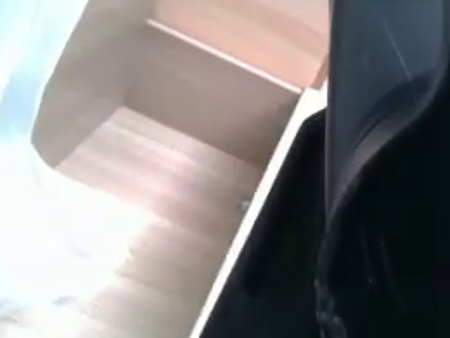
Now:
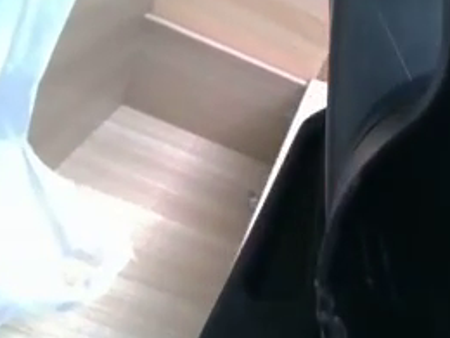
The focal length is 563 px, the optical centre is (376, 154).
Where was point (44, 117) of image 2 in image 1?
[47, 118]
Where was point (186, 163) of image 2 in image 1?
[182, 166]
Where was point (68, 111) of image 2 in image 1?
[70, 112]
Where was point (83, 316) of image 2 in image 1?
[79, 310]
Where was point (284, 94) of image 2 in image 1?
[279, 101]
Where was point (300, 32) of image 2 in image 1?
[296, 41]
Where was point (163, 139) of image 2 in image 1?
[161, 141]
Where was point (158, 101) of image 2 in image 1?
[157, 104]
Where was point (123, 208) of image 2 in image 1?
[120, 207]
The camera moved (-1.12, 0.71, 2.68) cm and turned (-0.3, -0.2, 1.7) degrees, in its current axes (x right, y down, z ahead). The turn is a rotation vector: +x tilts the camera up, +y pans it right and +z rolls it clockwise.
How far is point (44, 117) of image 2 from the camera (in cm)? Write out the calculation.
Match in image 1: (47, 118)
Lens distortion: small
Without the rotation = (47, 118) rotated by (0.3, 0.2, -1.7) degrees = (49, 125)
Disparity in y = 125 - 117 = 8 px, too small to triangulate
Depth by eye ≈ 61.3 cm
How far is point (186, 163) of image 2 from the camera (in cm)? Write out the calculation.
Match in image 1: (182, 166)
Lens distortion: small
Without the rotation = (182, 166) rotated by (0.3, 0.2, -1.7) degrees = (185, 169)
Disparity in y = 169 - 163 = 6 px, too small to triangulate
Depth by eye ≈ 77.6 cm
